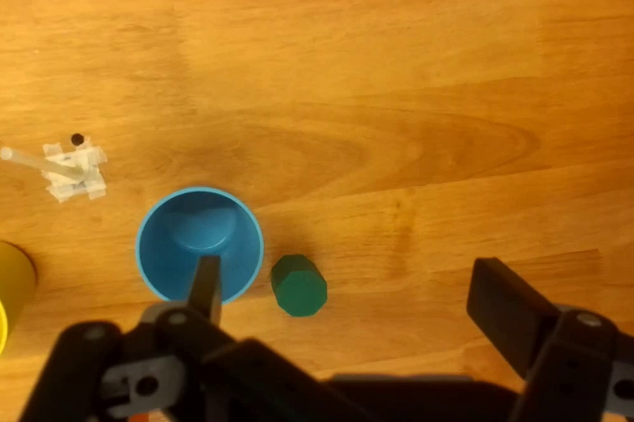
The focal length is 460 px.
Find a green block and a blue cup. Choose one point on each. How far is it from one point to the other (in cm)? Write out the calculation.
Green block: pixel (300, 288), depth ≈ 34.2 cm
Blue cup: pixel (188, 234), depth ≈ 36.3 cm
Gap across the image ≈ 9.4 cm
Depth gap = 36.3 - 34.2 = 2.1 cm
Total distance = sqrt(gap across the image^2 + depth gap^2) = sqrt(9.4^2 + 2.1^2) = 9.6 cm
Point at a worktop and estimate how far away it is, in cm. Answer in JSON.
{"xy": [450, 145], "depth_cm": 36.9}
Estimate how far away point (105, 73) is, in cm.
33.1
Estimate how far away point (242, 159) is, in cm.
35.5
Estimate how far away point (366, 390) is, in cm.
9.2
